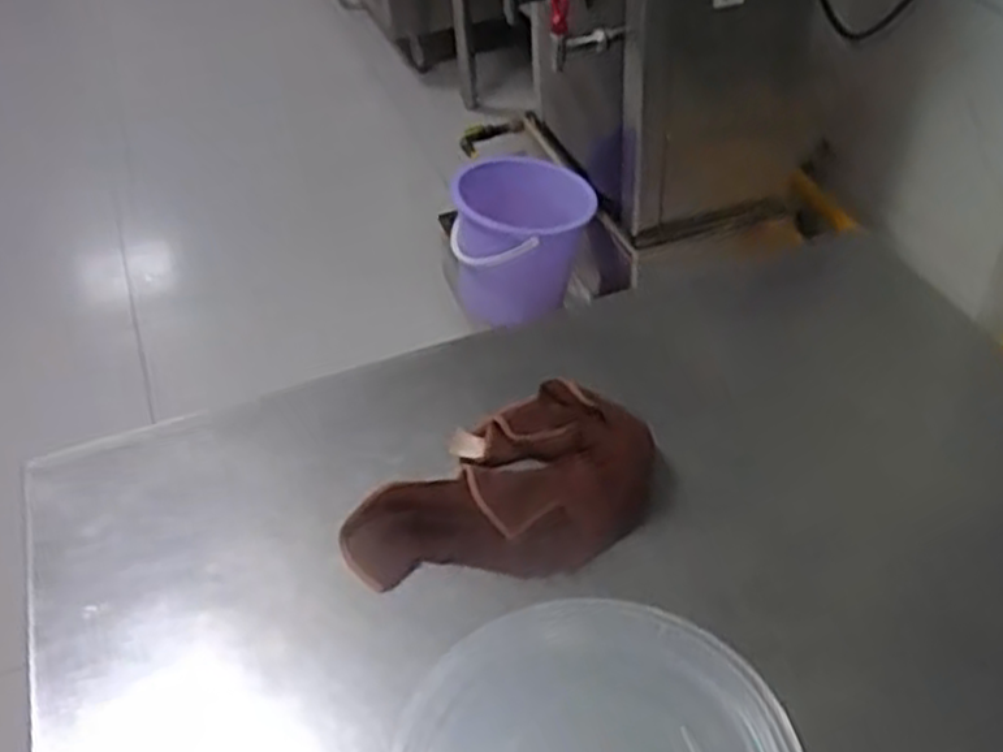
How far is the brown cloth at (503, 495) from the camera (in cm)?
74.0
